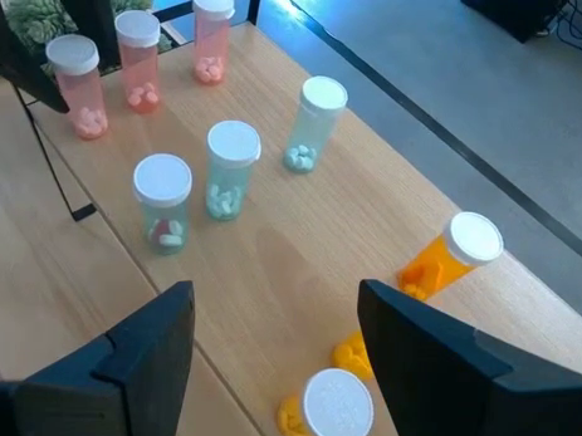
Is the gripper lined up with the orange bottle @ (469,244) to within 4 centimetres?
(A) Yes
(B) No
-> B
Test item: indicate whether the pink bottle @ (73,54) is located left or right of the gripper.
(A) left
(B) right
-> A
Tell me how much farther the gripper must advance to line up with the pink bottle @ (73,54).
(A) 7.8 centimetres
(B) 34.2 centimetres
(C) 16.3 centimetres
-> C
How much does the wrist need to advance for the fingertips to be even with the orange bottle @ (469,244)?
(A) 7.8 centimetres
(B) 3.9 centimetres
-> A
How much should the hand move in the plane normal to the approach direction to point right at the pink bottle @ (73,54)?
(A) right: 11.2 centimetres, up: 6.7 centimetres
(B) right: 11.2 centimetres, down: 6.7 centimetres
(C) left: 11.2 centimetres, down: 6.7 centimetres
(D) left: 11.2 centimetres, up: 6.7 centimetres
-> D
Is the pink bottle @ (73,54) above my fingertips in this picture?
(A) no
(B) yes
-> B
